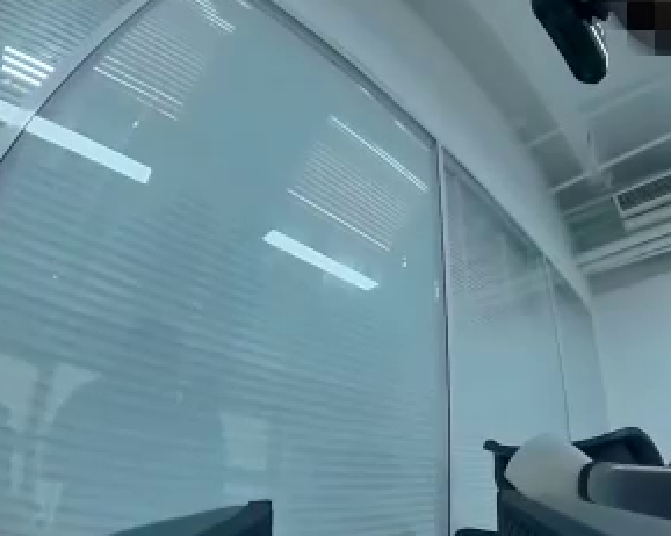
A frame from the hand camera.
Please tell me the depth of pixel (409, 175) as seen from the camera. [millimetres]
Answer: 1173 mm
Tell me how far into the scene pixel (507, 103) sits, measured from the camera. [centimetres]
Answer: 226.2 cm
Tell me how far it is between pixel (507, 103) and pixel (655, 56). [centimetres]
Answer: 106.5 cm
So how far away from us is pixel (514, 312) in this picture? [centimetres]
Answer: 134.2 cm
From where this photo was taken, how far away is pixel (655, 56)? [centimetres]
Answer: 156.3 cm
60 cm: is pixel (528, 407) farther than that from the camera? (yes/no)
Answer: yes
